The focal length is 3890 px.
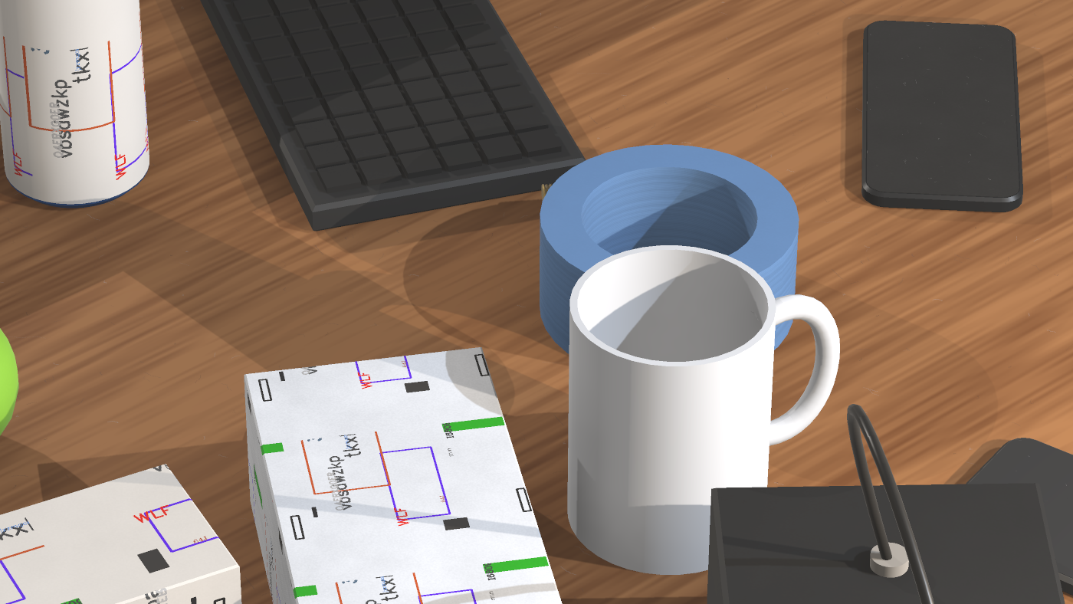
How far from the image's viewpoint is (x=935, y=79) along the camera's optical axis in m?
1.836

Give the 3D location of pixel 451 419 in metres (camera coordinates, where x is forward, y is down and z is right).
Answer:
(1.527, 0.046, -0.034)

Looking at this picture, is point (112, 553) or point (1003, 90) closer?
point (112, 553)

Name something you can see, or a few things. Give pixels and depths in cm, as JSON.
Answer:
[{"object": "phone", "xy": [940, 117], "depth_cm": 180.9}]

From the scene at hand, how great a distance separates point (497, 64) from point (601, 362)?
354 mm

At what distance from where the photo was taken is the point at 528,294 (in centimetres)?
170.8

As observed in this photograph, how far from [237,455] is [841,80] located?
1.300ft

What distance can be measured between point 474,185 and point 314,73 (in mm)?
114

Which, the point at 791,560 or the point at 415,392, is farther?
the point at 415,392

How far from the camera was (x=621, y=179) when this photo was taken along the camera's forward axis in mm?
1701

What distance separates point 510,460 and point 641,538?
0.072m

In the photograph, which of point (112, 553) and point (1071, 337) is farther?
point (1071, 337)

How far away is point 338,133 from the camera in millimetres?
1786

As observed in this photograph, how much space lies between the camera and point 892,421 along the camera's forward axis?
163.5cm

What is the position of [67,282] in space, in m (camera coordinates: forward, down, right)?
(1.714, -0.009, -0.207)

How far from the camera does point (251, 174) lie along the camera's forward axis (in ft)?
5.852

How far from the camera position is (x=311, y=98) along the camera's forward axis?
1808 millimetres

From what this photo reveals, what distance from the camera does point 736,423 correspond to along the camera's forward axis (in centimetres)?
152.0
